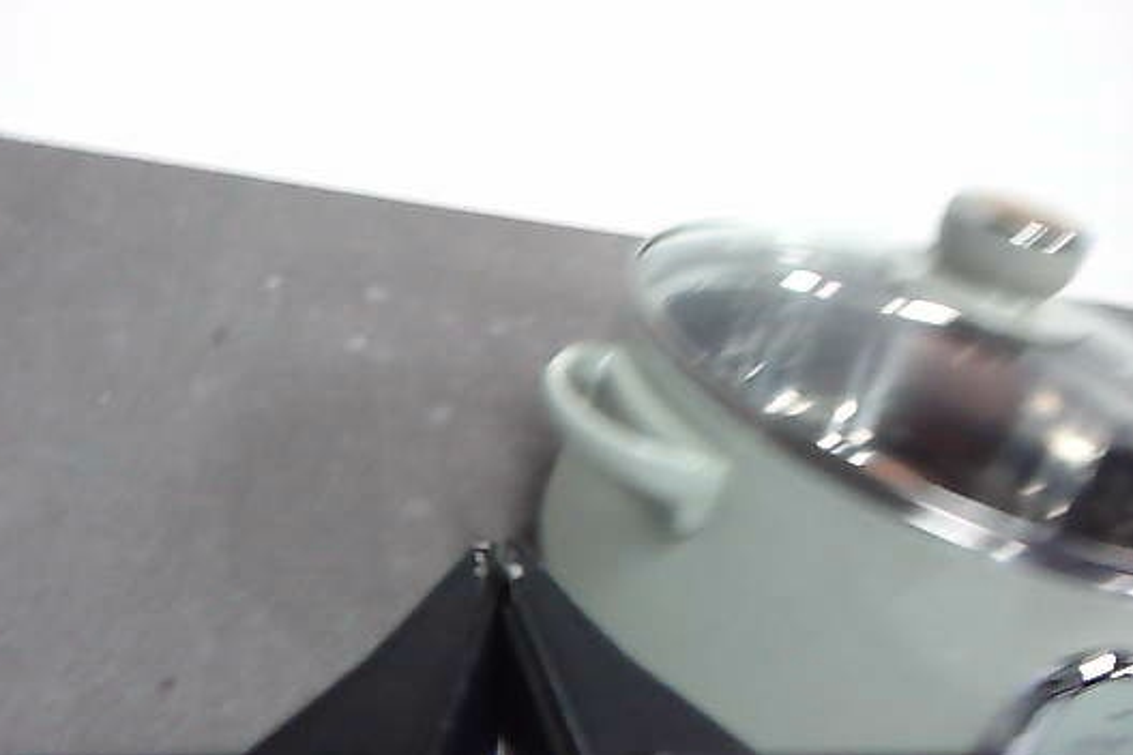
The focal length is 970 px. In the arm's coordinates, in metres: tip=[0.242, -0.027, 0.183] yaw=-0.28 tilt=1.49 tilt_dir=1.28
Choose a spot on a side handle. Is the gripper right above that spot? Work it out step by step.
Side handle: pixel (636, 434)
Spot straight below the gripper: below the image
Error right in the image ~ 0.057 m
Error up in the image ~ 0.161 m
Image right, in the arm's axes = (cos(yaw), sin(yaw)) = (cos(-0.28), sin(-0.28)) = (0.961, -0.276)
Image up, in the arm's axes = (-sin(yaw), cos(yaw)) = (0.276, 0.961)
Move = error right * image right + error up * image up = 0.057 * (0.961, -0.276) + 0.161 * (0.276, 0.961) = (0.099, 0.139) m
Goal = tip + move = (0.242, -0.027) + (0.099, 0.139) = (0.341, 0.112) m
Distance to move = sqrt(0.099**2 + 0.139**2) = 0.171 m
Lined up (within 0.02 m)? 0.171 >= 0.02, so no
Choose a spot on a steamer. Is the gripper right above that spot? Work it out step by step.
Steamer: pixel (803, 590)
Spot straight below the gripper: below the image
Error right in the image ~ 0.101 m
Error up in the image ~ 0.111 m
Image right, in the arm's axes = (cos(yaw), sin(yaw)) = (cos(-0.28), sin(-0.28)) = (0.961, -0.276)
Image up, in the arm's axes = (-sin(yaw), cos(yaw)) = (0.276, 0.961)
Move = error right * image right + error up * image up = 0.101 * (0.961, -0.276) + 0.111 * (0.276, 0.961) = (0.128, 0.079) m
Goal = tip + move = (0.242, -0.027) + (0.128, 0.079) = (0.370, 0.052) m
Distance to move = sqrt(0.128**2 + 0.079**2) = 0.150 m
Lined up (within 0.02 m)? 0.150 >= 0.02, so no
